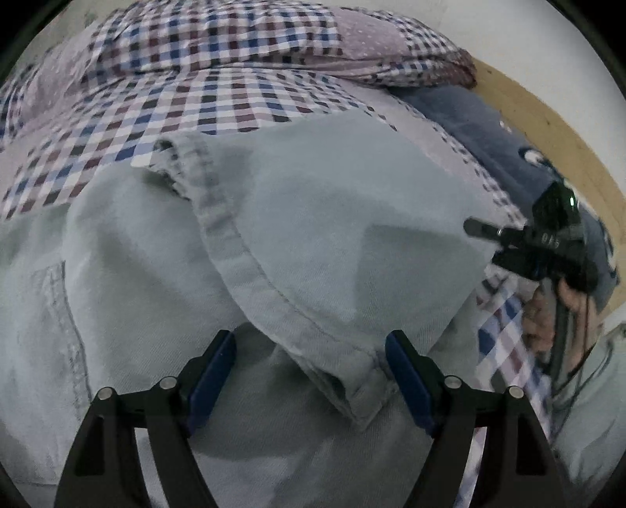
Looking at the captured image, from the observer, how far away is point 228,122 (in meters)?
0.242

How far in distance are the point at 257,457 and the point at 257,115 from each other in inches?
13.47

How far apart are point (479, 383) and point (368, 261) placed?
0.130 metres

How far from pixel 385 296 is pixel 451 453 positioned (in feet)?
0.340

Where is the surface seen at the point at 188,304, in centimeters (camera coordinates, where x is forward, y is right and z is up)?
(11.3, -6.2, -1.7)

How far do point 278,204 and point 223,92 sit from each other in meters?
0.313

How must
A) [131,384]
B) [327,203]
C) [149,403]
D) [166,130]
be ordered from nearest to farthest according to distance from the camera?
[149,403]
[131,384]
[327,203]
[166,130]

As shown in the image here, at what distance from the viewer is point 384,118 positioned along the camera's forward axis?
16.33 inches

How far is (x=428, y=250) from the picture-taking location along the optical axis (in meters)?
0.165

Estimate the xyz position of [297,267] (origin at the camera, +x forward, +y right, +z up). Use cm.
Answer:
(13.4, -0.6, 0.2)

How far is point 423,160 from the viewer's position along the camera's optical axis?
0.776 ft

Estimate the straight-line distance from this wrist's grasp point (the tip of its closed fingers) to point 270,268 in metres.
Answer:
0.042

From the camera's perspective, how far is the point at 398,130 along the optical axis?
1.285 feet

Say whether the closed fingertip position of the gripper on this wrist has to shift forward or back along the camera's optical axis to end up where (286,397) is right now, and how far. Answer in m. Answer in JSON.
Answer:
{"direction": "back", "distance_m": 0.028}

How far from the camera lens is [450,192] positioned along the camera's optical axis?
21.9 centimetres

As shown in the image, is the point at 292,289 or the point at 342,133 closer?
the point at 292,289

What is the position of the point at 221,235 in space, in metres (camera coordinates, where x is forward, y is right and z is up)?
(0.131, -0.050, 0.020)

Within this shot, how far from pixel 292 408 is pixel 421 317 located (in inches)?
3.63

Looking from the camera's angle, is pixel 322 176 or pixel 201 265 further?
pixel 322 176

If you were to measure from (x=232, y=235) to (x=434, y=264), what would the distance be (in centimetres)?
13.9

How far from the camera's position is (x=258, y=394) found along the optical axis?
100 millimetres

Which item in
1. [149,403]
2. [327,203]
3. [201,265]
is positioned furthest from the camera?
[327,203]

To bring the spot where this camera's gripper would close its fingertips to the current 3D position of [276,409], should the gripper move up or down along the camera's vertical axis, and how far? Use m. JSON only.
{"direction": "down", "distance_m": 0.030}

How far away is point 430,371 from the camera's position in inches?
2.98

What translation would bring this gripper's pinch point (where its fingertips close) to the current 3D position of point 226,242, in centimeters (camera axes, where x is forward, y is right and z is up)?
(0.1, -4.7, 5.1)

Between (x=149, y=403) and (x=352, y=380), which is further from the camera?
(x=352, y=380)

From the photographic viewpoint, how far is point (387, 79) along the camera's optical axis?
55.2 cm
